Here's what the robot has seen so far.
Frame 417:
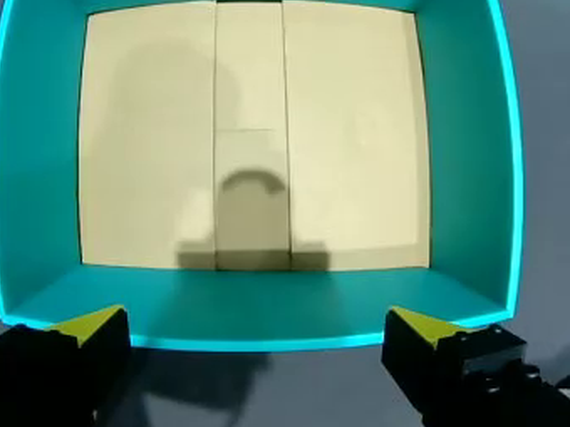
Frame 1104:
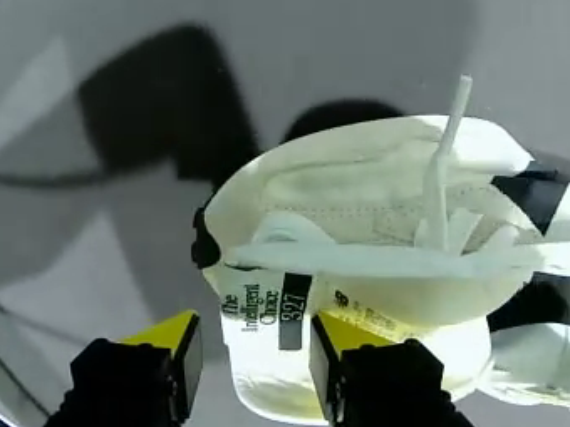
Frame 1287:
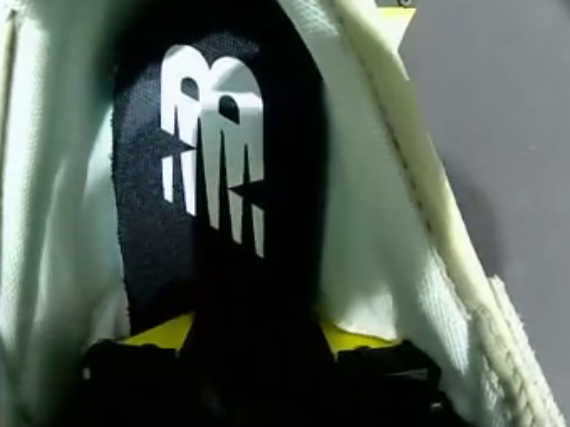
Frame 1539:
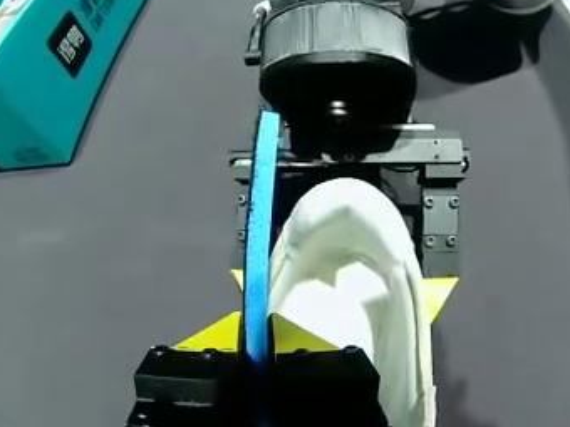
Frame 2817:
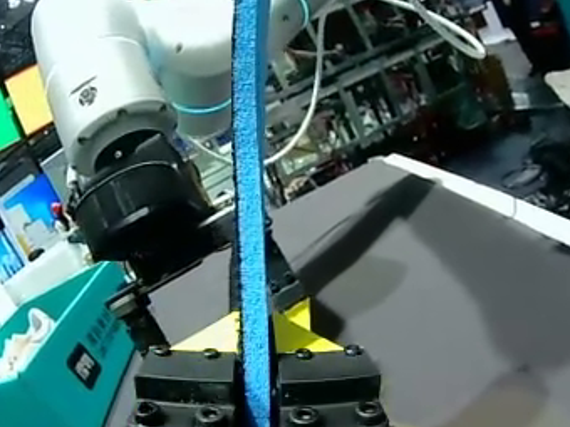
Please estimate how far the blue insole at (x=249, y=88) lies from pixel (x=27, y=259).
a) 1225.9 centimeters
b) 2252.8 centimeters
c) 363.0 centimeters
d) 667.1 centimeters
d
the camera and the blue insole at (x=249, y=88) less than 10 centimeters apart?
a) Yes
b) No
a
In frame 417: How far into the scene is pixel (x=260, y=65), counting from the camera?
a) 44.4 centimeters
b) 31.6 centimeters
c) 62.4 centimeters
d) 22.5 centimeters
b
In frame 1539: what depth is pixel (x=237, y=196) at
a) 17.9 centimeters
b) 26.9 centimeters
b
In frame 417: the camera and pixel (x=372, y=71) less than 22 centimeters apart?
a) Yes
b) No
b
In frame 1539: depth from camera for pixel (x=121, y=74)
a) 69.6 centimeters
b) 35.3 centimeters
b
